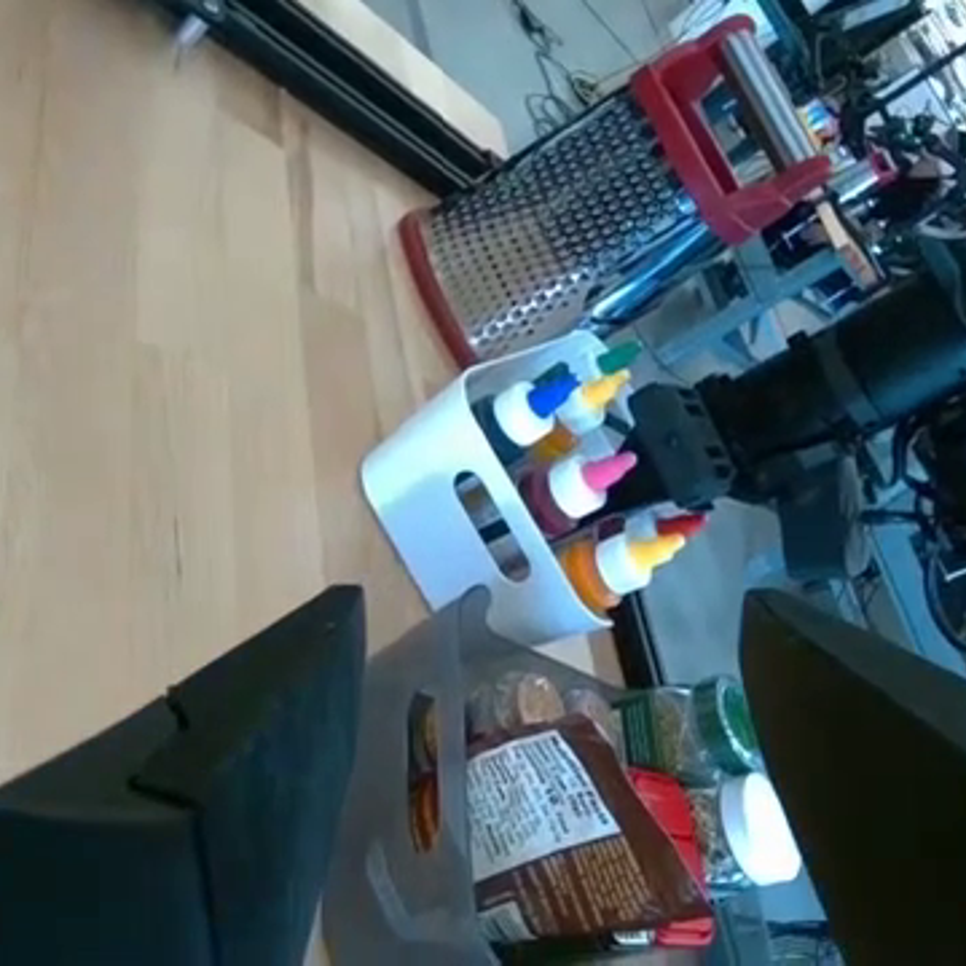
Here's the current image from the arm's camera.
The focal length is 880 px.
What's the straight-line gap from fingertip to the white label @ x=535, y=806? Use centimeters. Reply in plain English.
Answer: The white label @ x=535, y=806 is 22.0 cm away.
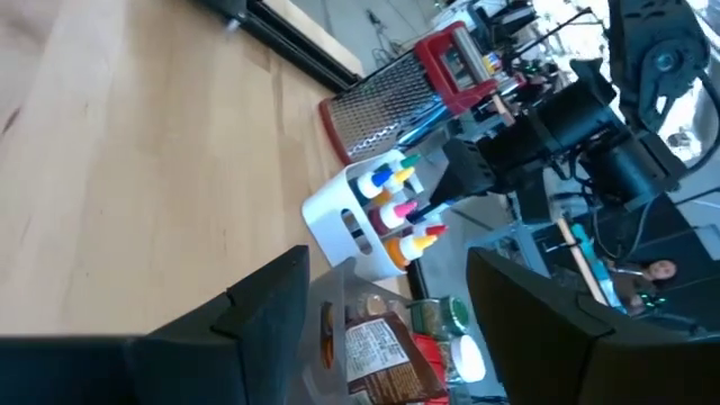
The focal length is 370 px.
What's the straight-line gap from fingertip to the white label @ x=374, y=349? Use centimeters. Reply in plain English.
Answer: The white label @ x=374, y=349 is 22.5 cm away.
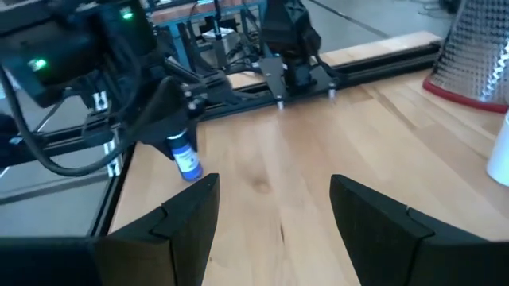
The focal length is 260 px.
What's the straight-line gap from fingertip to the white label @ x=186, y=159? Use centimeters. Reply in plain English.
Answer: The white label @ x=186, y=159 is 28.7 cm away.
